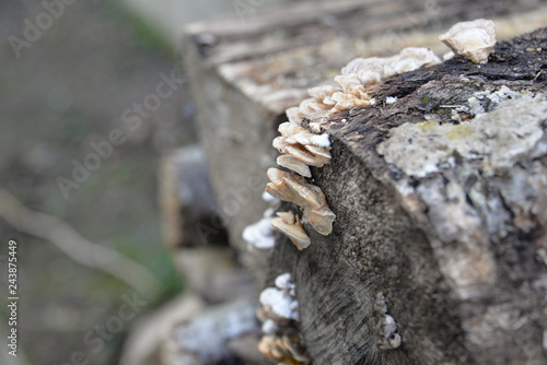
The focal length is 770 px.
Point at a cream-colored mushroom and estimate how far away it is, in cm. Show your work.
Pixel: (302, 198)
Edge pixels: (268, 169), (332, 224)
Apparent size = √((332 - 268)² + (224 - 169)²) = 84 px
Real size ≈ 3.2 cm
Distance from the camera = focal length · real size / apparent size = 770 · 3.2 / 84 = 29.3 cm
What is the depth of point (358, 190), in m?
0.28
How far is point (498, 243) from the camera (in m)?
0.25
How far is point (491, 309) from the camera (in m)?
0.25
